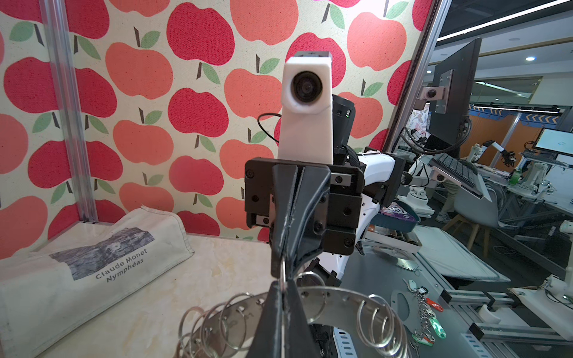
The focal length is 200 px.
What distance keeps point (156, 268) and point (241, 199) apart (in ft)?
1.05

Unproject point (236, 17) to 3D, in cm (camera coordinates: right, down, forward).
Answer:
(-12.7, -41.3, 56.2)

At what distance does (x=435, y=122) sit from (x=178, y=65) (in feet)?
2.81

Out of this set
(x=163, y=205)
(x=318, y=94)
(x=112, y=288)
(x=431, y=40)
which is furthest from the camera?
(x=163, y=205)

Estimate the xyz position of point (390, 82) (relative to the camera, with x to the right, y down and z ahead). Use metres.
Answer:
(0.352, -0.281, 0.652)

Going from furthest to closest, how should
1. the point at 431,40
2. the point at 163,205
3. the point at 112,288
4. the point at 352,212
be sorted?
the point at 163,205 → the point at 431,40 → the point at 112,288 → the point at 352,212

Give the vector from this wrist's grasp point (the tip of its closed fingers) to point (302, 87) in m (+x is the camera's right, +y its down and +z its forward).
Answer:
(0.015, -0.107, 0.044)

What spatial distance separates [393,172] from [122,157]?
82.8 centimetres

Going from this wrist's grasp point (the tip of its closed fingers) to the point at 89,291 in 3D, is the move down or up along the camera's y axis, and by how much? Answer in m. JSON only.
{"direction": "down", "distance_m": 0.177}

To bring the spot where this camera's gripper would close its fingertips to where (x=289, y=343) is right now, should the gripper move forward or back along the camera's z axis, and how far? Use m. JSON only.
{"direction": "back", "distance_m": 0.034}

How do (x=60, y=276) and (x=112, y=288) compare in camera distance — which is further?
(x=112, y=288)

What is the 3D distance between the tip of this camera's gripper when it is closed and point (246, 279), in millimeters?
554

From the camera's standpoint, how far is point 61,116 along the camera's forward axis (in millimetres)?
593

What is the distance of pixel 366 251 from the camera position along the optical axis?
805 millimetres

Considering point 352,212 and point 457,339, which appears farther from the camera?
point 457,339

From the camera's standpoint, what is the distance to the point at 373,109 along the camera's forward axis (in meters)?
0.68

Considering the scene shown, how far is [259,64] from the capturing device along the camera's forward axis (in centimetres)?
60.5

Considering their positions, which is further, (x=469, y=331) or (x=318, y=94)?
(x=469, y=331)

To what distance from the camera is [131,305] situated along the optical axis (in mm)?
465

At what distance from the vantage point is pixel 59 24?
0.53 meters

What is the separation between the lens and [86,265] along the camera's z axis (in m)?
0.44

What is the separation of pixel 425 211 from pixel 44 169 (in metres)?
1.68

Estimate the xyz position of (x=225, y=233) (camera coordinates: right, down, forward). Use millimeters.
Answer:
(-223, 215, 796)

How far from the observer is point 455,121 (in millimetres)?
527

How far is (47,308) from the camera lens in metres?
0.37

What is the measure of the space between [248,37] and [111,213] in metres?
0.75

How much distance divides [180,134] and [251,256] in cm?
44.3
